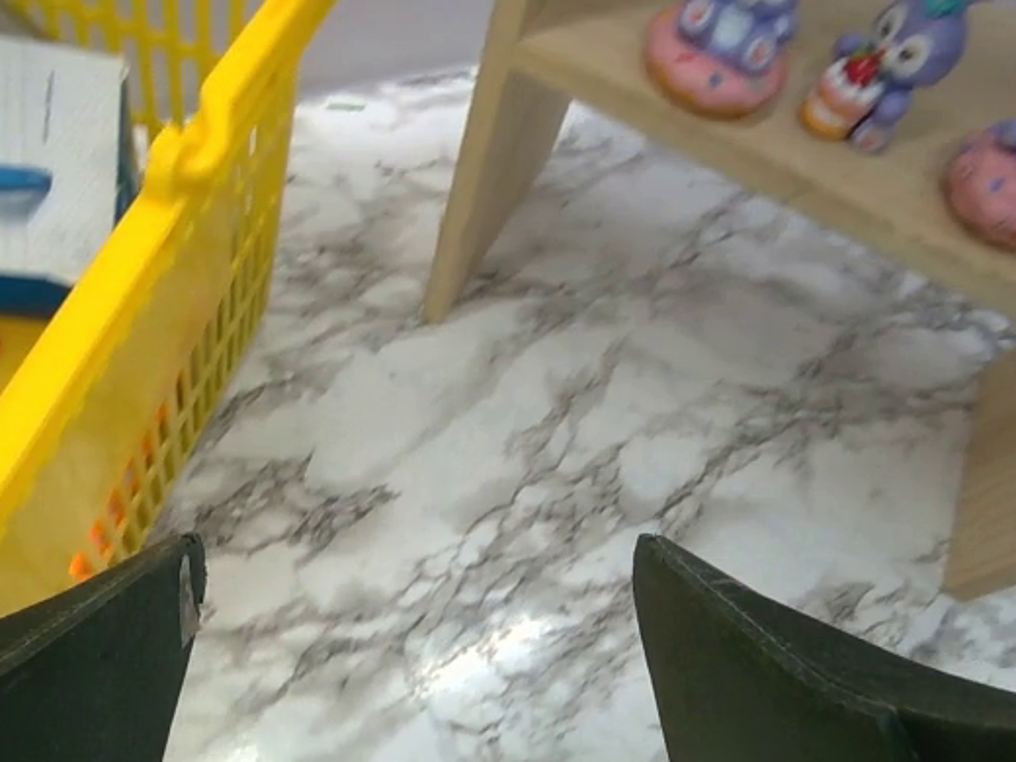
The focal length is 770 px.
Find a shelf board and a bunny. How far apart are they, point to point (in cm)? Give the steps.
Shelf board: pixel (585, 47), depth ≈ 33.0 cm
Bunny: pixel (741, 20), depth ≈ 30.7 cm
Offset across the image ≈ 5.9 cm
Depth offset = 33.0 - 30.7 = 2.3 cm
Distance = sqrt(offset across the image^2 + depth offset^2) = sqrt(5.9^2 + 2.3^2) = 6.3 cm
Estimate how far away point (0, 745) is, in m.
0.08
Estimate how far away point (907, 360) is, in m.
0.58
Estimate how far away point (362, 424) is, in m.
0.47
